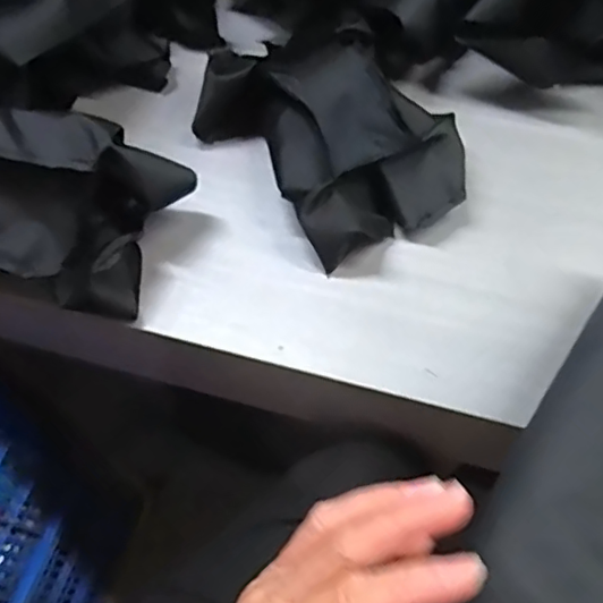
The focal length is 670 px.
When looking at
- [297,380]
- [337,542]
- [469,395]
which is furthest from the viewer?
[297,380]

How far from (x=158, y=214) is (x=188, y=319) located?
0.298ft

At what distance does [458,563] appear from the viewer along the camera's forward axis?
238 mm

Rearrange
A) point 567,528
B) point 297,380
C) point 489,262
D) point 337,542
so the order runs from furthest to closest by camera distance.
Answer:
point 297,380 > point 489,262 > point 567,528 > point 337,542

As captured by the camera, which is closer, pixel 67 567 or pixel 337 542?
pixel 337 542

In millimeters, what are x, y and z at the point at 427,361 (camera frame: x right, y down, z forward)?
(89, 42, 464)

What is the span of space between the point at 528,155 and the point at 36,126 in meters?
0.371

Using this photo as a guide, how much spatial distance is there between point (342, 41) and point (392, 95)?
0.067 metres

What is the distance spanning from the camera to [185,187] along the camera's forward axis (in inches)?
19.24

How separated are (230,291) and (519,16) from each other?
1.023ft

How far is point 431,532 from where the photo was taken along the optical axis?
247 mm

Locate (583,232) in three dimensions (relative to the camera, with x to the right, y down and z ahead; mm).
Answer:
(216, -53, 503)

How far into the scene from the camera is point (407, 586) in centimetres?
23.9

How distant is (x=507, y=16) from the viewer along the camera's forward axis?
52.1cm

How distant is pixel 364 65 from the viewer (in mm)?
540

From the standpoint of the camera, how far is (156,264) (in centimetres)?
50.9

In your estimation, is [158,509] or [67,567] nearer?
[67,567]

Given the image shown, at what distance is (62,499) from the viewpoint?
34.50 inches

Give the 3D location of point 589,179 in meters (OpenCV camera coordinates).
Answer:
(0.229, -0.097, 0.522)

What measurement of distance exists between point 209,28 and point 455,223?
28.6 cm

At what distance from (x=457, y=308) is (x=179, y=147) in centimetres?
26.4

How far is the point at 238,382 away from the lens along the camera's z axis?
1.946 ft
